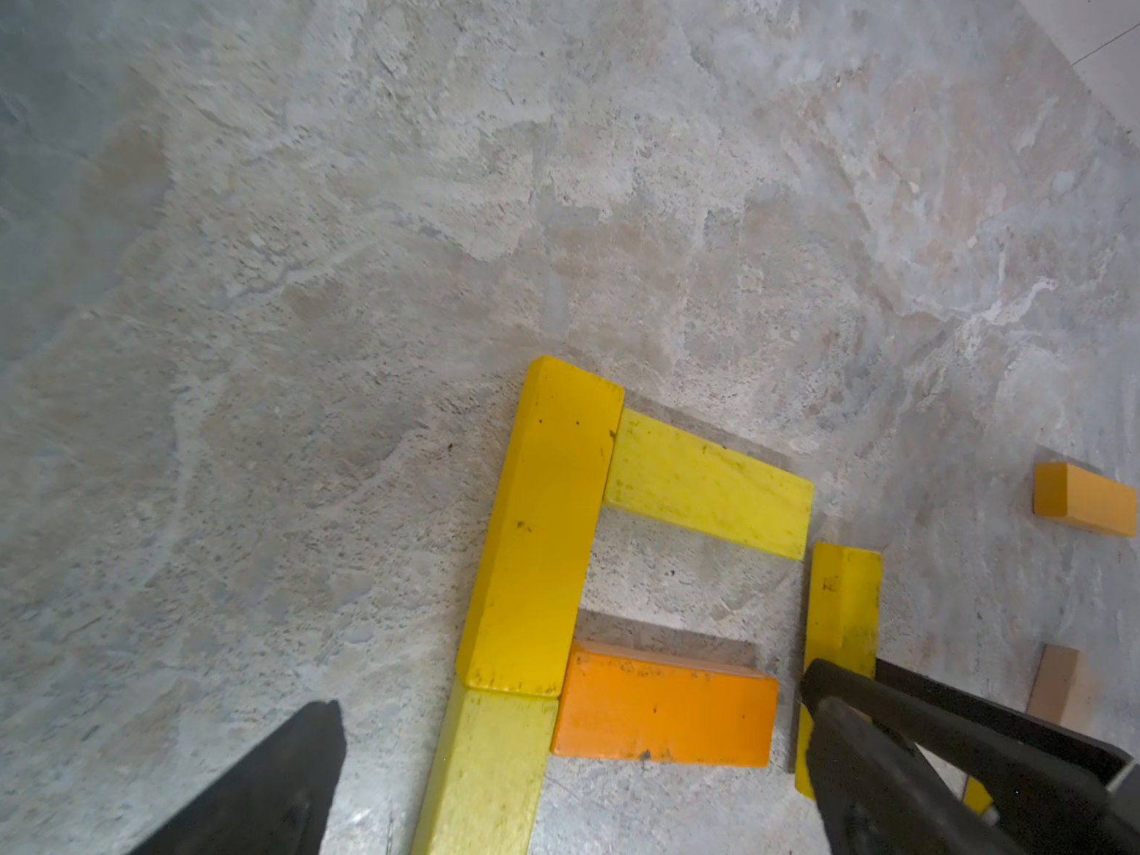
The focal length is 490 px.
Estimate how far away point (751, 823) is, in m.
0.181
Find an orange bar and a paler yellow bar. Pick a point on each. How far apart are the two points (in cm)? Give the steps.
Orange bar: pixel (664, 711), depth ≈ 15.3 cm
Paler yellow bar: pixel (710, 483), depth ≈ 16.5 cm
Offset across the image ≈ 6.8 cm
Depth offset = 16.5 - 15.3 = 1.2 cm
Distance = sqrt(offset across the image^2 + depth offset^2) = sqrt(6.8^2 + 1.2^2) = 6.9 cm
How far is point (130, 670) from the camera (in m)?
0.110
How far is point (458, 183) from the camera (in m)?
0.147
